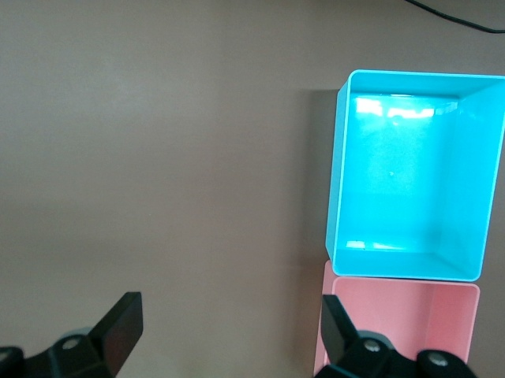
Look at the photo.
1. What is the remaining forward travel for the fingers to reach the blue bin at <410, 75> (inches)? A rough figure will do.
About 12 in.
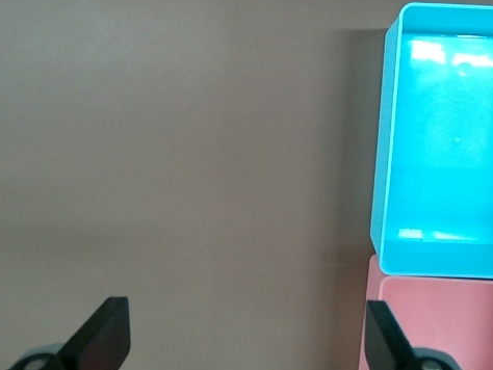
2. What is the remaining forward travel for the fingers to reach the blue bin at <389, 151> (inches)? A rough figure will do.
About 13 in.
